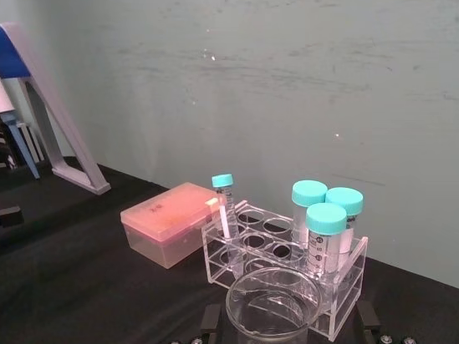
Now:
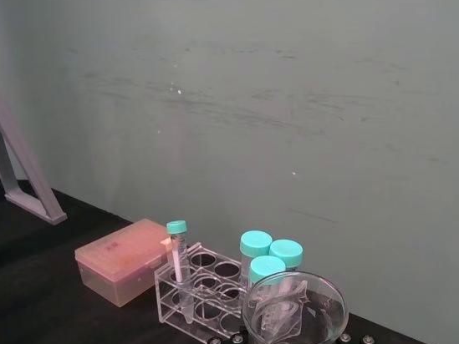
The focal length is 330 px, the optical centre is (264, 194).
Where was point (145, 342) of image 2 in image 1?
[195, 302]
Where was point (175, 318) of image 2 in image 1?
[224, 278]
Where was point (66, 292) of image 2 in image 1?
[114, 255]
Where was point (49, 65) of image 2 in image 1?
[84, 45]
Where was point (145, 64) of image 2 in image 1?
[176, 32]
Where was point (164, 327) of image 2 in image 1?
[214, 287]
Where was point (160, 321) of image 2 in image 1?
[209, 281]
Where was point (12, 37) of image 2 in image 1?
[48, 20]
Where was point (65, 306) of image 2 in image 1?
[114, 268]
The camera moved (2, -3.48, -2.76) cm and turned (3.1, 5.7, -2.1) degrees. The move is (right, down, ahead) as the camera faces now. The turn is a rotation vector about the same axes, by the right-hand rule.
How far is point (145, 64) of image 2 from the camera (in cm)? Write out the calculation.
Same point in image 1: (176, 32)
Lens distortion: small
Without the rotation = (176, 32) rotated by (-3.1, -5.7, 2.1) degrees = (148, 45)
Shift in y = 45 − 64 = -19 px
Pixels from centre = 45 − 194 = -149 px
Depth = (focal length × move down − pixels from centre × move ahead) ÷ shift = (330 × (-3.48) − (-149) × (-2.76)) ÷ (-19) = (-1148.4 − 411.24) ÷ (-19) = -1559.64 ÷ (-19) = 82.1 cm
